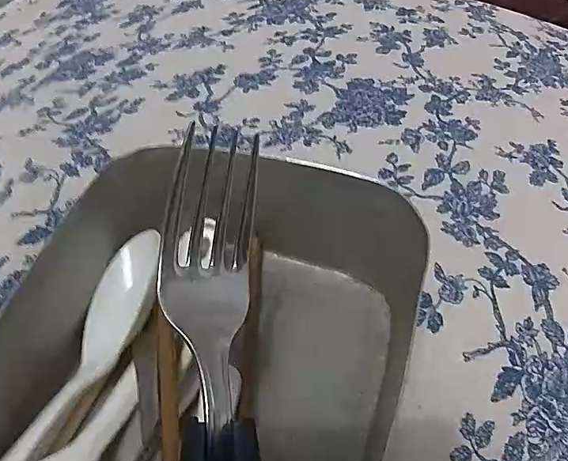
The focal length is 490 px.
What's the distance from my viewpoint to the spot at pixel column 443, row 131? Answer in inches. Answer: The spot at pixel column 443, row 131 sits about 11.2 inches away.
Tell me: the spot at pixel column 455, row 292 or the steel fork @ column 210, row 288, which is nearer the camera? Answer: Closer: the steel fork @ column 210, row 288
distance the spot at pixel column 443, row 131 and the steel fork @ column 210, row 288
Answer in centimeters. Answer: My estimate is 20.2 centimeters.
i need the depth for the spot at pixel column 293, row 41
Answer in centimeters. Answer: 36.8 centimeters, roughly.
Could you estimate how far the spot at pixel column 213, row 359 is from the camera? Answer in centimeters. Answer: 13.0 centimeters, roughly.
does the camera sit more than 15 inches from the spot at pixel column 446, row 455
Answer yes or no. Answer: No.
